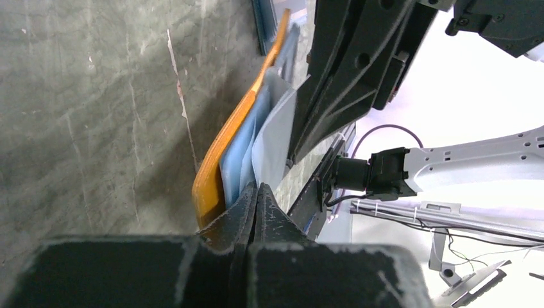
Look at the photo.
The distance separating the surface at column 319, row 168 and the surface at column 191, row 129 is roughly 13.2 inches.
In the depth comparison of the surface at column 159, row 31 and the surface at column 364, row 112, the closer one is the surface at column 159, row 31.
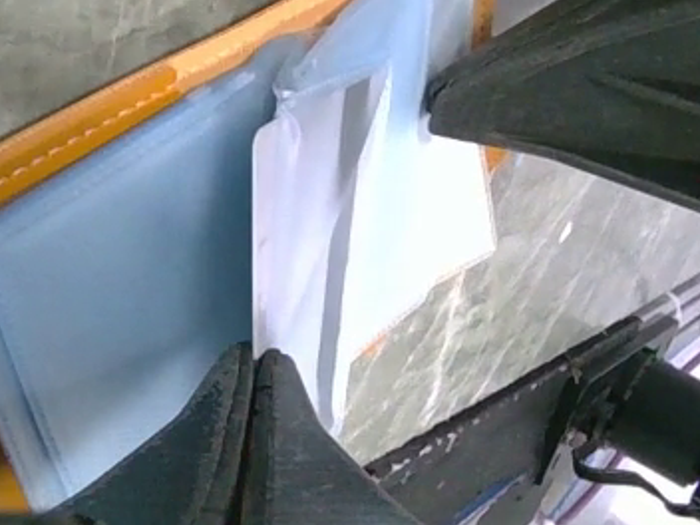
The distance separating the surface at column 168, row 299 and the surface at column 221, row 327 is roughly 0.7 inches.
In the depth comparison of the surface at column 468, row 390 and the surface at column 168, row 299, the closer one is the surface at column 168, row 299.
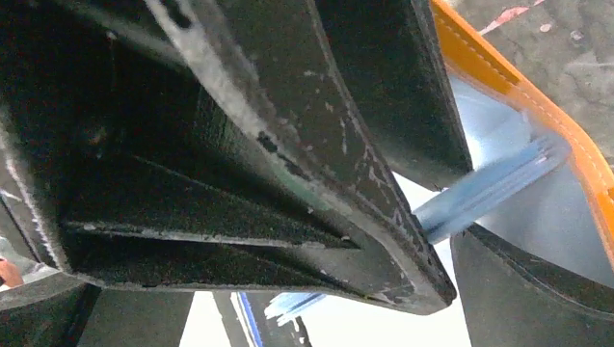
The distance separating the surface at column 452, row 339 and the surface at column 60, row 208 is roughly 6.5 inches.
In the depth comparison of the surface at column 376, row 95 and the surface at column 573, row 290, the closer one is the surface at column 573, row 290.
